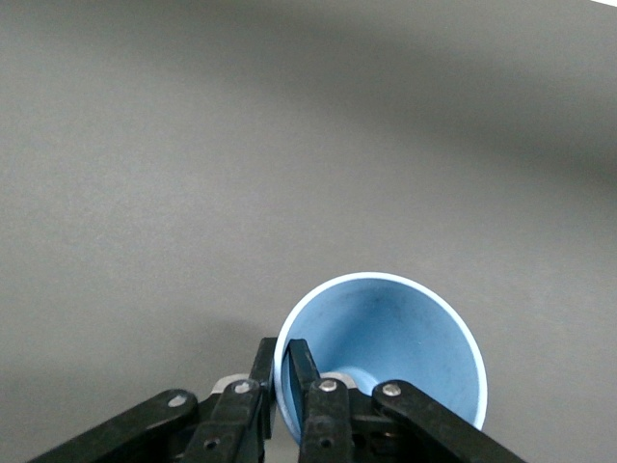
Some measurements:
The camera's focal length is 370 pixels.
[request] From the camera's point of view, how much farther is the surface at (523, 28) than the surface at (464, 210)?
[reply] Approx. 5.4cm
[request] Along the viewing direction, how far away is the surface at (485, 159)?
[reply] Approx. 32.9cm
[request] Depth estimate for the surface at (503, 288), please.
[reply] Approx. 30.1cm
